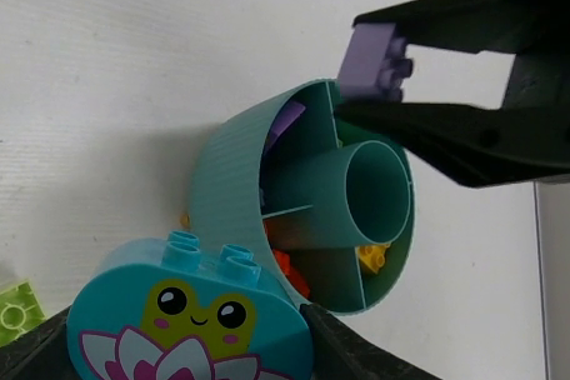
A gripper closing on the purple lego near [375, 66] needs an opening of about 3.3 cm.
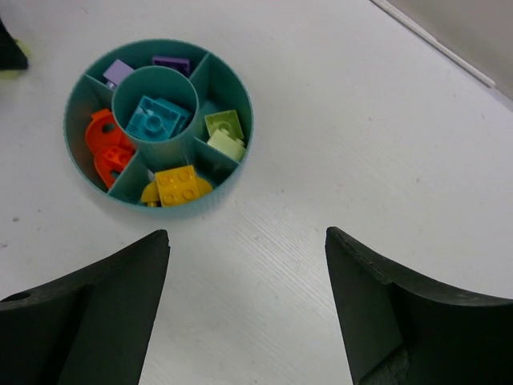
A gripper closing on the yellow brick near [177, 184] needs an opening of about 3.1 cm.
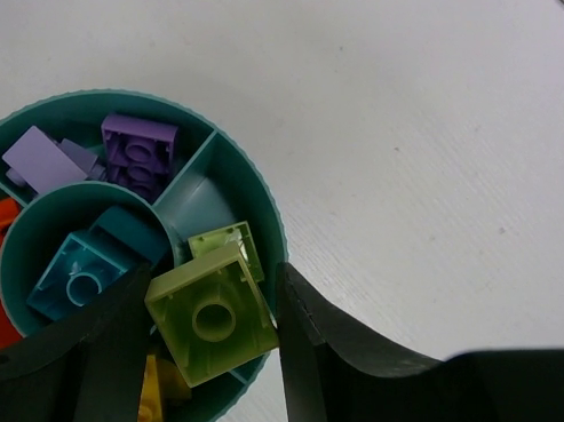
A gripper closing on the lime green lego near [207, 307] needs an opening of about 3.2 cm.
